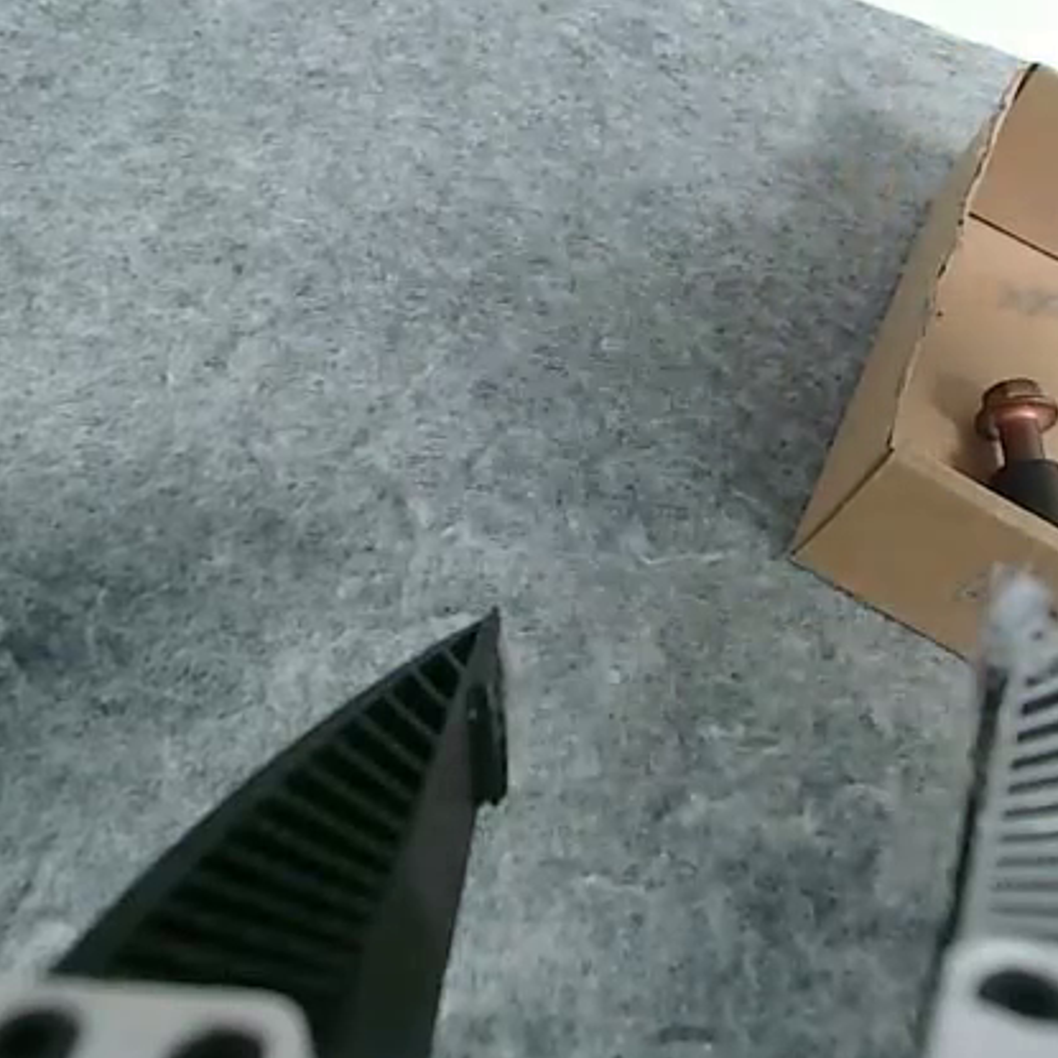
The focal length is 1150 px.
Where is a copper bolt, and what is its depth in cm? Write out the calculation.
Location: (1018, 414)
Opposite edges: (988, 390), (1042, 444)
Size in the image = √((1042 - 988)² + (444 - 390)²) = 76 px
Real size ≈ 1.9 cm
Depth = focal length · real size / size in the image = 1150 · 1.9 / 76 = 28.8 cm
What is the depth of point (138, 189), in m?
0.270
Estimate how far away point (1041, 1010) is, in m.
0.075
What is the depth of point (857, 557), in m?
0.253
